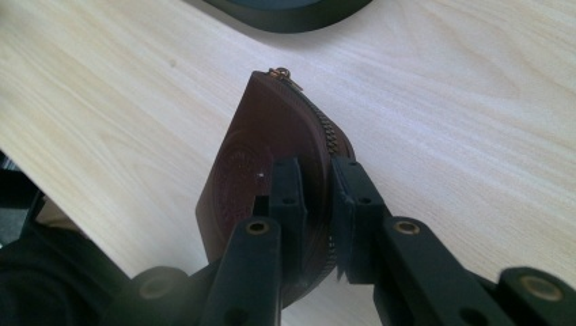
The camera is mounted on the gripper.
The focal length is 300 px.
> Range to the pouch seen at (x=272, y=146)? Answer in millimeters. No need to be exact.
125
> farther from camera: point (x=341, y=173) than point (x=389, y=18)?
Nope.
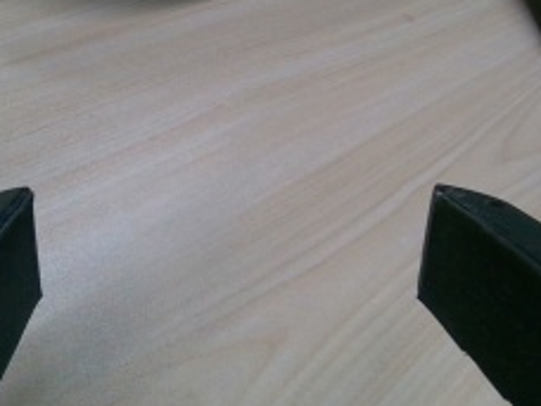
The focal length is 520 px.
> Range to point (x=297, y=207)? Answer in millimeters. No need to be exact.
180
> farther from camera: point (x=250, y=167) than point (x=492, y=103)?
Nope.
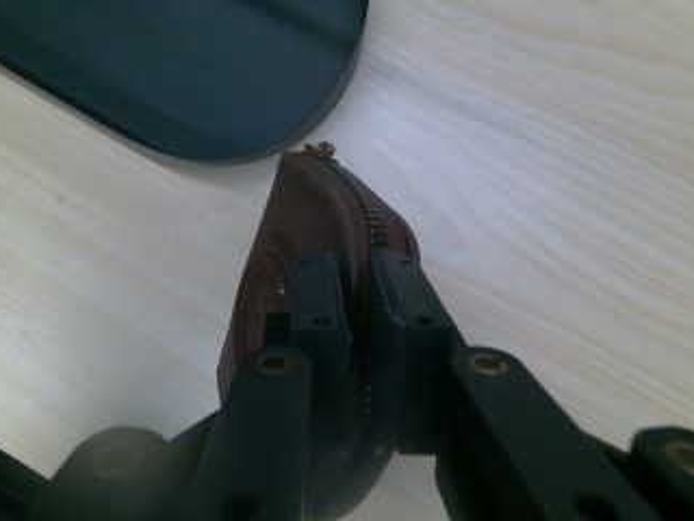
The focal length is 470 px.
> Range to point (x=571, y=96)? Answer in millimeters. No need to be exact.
246
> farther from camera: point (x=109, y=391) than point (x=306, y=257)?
Yep.
